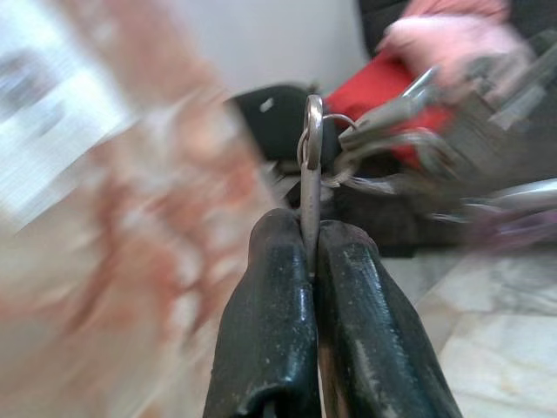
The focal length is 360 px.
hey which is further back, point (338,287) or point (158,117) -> point (158,117)
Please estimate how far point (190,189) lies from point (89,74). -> 0.108 metres
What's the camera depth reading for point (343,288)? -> 0.063 metres
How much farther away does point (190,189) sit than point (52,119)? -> 0.085 metres
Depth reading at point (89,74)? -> 0.233 metres
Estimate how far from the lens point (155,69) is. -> 0.280 metres
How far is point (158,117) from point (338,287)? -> 0.252 metres
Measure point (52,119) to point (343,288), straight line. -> 0.217 metres
